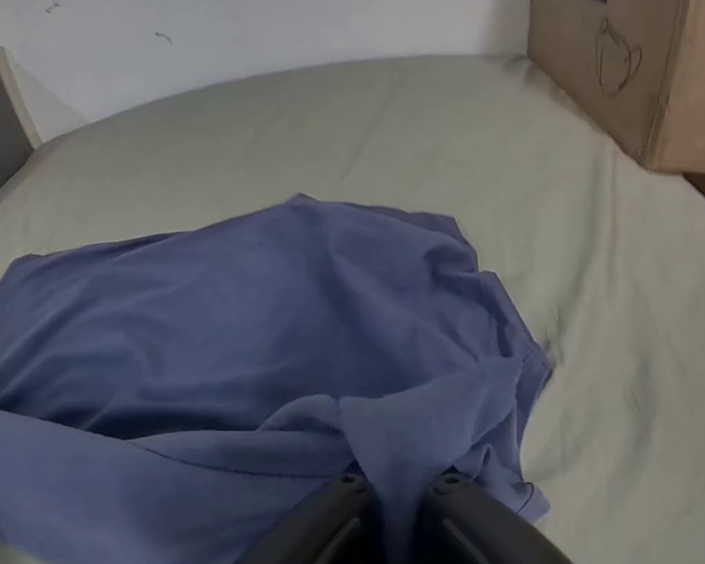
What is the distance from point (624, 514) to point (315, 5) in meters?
1.044

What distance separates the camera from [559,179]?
39.4 cm

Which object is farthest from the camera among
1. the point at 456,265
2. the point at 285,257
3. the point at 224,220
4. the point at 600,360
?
the point at 224,220

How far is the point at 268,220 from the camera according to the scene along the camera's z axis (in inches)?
13.95

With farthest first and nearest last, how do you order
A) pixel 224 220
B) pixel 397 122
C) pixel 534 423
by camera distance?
pixel 397 122
pixel 224 220
pixel 534 423

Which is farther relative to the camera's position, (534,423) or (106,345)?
(106,345)

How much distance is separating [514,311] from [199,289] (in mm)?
254

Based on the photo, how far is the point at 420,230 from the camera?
305 millimetres

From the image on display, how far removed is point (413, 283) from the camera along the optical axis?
0.282 metres

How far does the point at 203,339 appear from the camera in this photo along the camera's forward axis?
28.8 cm

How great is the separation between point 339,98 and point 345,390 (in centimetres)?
57.6

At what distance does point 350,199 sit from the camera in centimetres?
41.1

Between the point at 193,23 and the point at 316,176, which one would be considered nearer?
the point at 316,176

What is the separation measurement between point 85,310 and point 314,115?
17.72 inches

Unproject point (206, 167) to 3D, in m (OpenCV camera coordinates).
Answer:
(-0.212, -0.164, 0.532)

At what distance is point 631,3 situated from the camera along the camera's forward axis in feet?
1.161

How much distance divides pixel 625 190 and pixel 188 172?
1.882ft

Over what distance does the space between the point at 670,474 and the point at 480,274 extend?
191 mm

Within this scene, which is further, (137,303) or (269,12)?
(269,12)

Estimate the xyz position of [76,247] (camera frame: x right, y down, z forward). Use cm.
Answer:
(-36.9, -4.8, 44.7)

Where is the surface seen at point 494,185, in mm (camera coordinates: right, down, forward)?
(152, -106, 398)

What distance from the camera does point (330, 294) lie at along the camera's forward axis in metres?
0.287

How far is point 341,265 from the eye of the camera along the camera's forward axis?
28.7 cm
